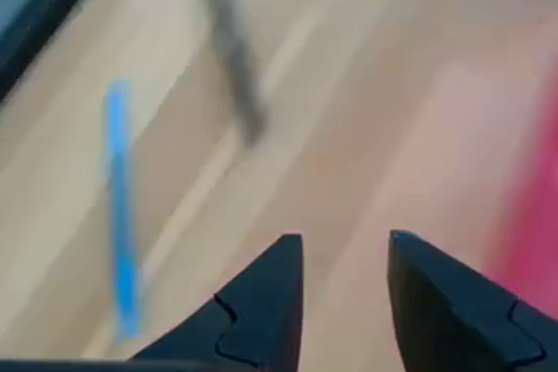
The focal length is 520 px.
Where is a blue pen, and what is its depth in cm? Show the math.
Location: (119, 217)
Endpoints: (115, 82), (127, 337)
Apparent span = √((127 − 115)² + (337 − 82)²) = 255 px
True span ≈ 16.0 cm
Depth = focal length × true span ÷ apparent span = 520 × 16.0 ÷ 255 = 32.6 cm
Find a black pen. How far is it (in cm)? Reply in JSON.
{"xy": [233, 44], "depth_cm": 33.8}
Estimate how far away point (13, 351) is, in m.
0.286
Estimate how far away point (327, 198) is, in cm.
29.3
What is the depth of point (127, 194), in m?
0.310
